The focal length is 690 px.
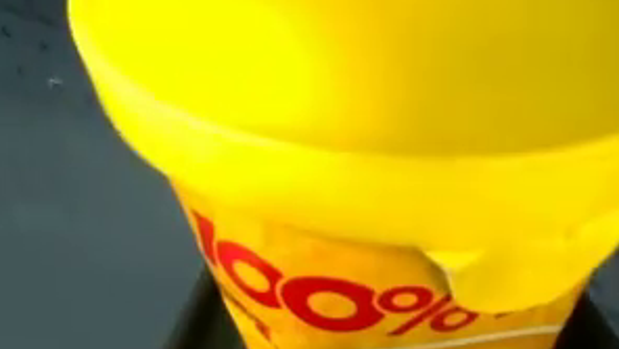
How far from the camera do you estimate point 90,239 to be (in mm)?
299

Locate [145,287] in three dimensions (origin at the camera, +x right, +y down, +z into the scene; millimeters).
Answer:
(-68, 47, 282)

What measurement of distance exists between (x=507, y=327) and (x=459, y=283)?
1.2 centimetres

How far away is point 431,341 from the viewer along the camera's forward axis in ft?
0.223

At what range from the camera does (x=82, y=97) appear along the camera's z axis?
343 mm

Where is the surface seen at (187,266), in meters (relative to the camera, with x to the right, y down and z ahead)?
(-0.052, 0.040, 0.291)

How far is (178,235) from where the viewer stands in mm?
302

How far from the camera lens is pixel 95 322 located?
0.882 ft

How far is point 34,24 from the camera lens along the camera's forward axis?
1.072 feet

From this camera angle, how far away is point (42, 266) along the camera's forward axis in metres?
0.287

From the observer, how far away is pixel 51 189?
0.318 m

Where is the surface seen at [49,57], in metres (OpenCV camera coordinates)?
(-0.124, -0.055, 0.336)

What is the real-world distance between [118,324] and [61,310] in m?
0.024

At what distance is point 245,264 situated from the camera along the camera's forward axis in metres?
0.065
